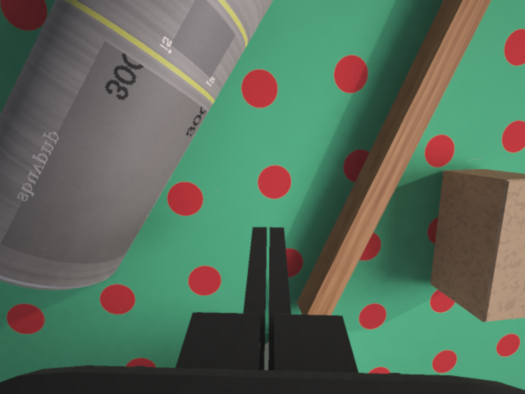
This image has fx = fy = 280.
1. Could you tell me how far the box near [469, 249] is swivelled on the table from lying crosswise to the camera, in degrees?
89
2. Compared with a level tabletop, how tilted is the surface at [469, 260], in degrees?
90
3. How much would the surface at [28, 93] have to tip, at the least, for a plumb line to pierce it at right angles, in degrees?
30
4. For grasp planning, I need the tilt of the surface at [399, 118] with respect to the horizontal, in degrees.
89
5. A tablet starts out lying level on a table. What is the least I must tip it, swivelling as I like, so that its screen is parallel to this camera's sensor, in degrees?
14
